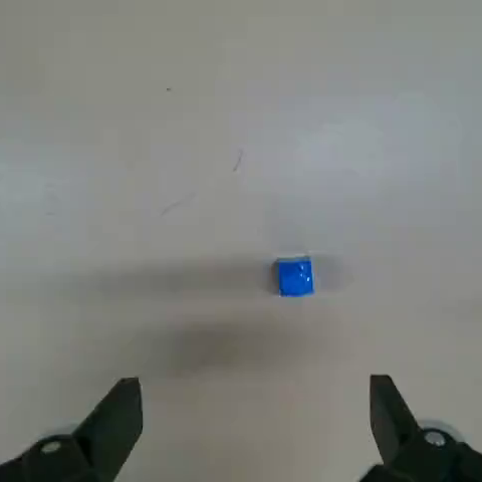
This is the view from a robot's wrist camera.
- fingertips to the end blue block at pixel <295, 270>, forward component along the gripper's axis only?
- 201 millimeters.
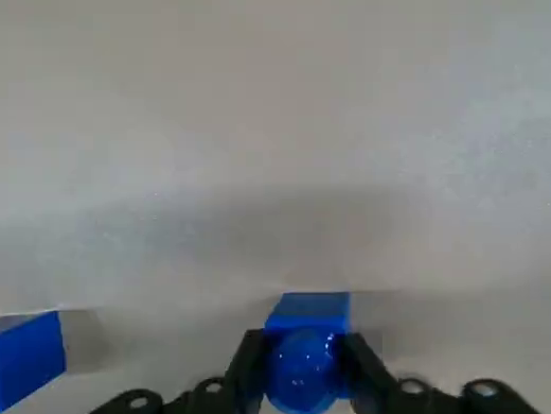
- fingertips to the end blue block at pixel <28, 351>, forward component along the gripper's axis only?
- 21 millimeters.
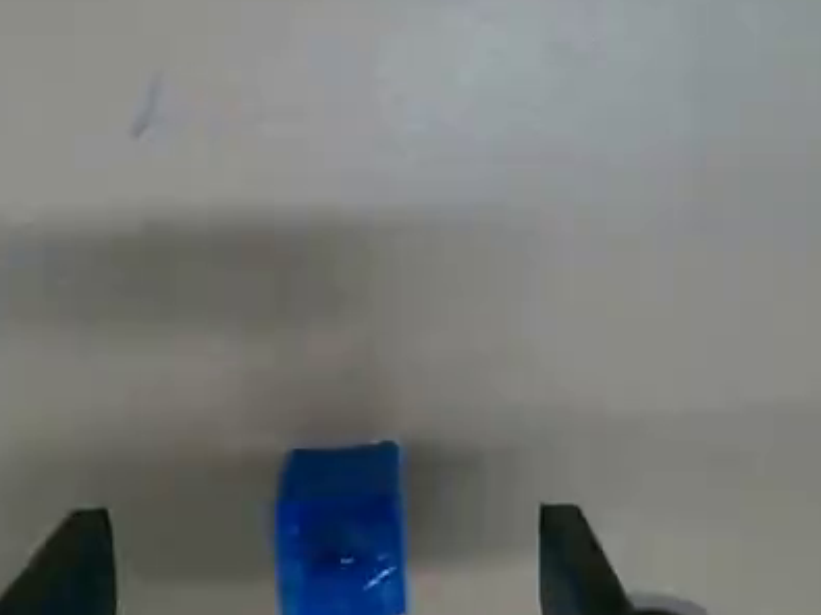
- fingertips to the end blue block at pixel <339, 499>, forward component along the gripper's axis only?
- 34 millimeters.
